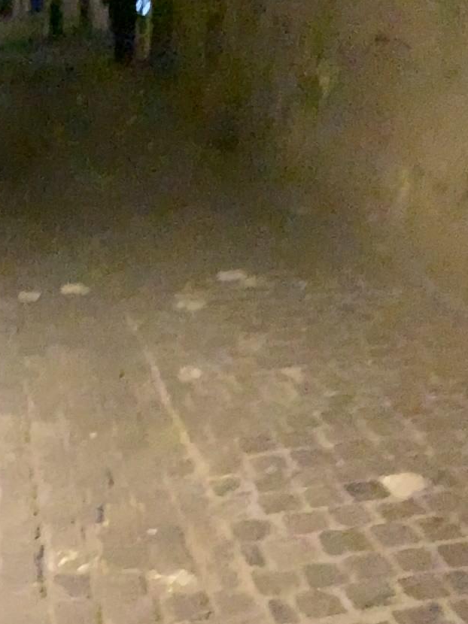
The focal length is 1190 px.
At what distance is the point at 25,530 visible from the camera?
2669 millimetres

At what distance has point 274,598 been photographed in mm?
2446

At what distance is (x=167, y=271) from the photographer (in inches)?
182

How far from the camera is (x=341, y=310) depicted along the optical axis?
13.7 ft

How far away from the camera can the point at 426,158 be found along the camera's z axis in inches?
184

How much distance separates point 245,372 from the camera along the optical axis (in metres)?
3.66

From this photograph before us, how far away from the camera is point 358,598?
2439 mm

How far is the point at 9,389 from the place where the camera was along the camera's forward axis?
3474mm
